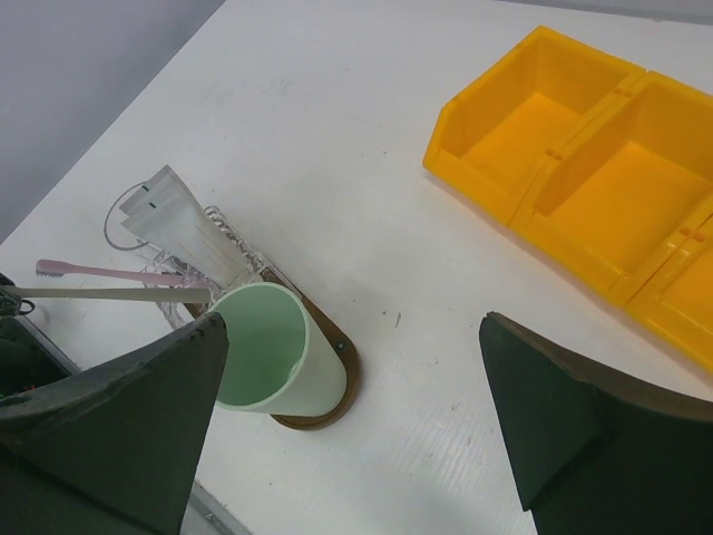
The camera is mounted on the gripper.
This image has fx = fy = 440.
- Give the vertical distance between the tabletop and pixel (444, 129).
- Pixel (444, 129) is 62 millimeters above the tabletop.
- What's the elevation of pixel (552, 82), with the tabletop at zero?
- Measured up from the tabletop, pixel (552, 82) is at 31 millimeters.
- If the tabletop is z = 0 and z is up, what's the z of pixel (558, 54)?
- Relative to the tabletop, the height of pixel (558, 54) is 67 millimeters.
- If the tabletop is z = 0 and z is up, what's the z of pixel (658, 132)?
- Measured up from the tabletop, pixel (658, 132) is at 30 millimeters.
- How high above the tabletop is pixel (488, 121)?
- Measured up from the tabletop, pixel (488, 121) is at 23 millimeters.
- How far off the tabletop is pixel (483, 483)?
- Relative to the tabletop, the height of pixel (483, 483) is 0 millimeters.
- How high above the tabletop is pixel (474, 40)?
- Relative to the tabletop, the height of pixel (474, 40) is 0 millimeters.
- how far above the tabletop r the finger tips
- The tool tip's height over the tabletop is 264 millimeters.
